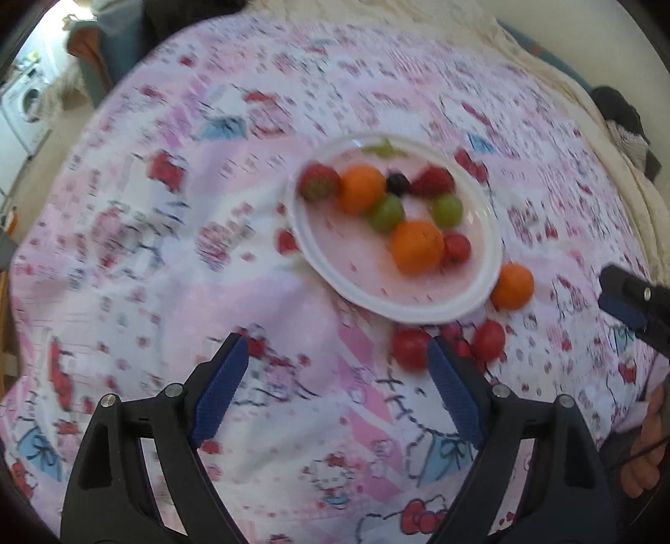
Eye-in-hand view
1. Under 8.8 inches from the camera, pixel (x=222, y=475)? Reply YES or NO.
YES.
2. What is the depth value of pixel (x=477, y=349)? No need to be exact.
17 centimeters.
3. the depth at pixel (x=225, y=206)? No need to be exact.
20 centimeters.
